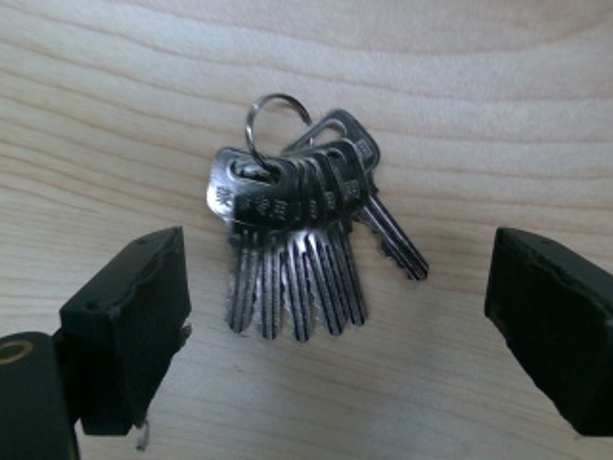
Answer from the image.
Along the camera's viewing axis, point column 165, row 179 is 11.3 centimeters out.
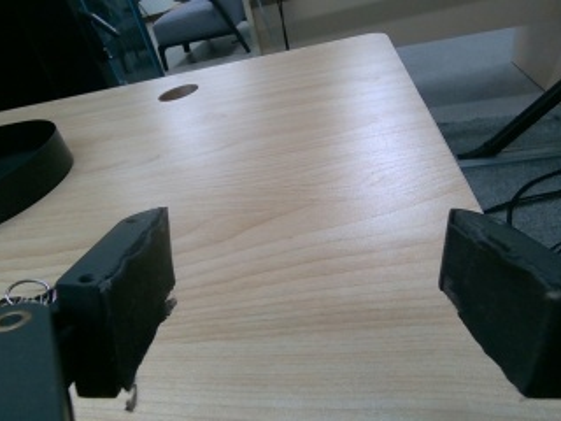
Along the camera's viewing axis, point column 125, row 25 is 107.8 centimeters out.
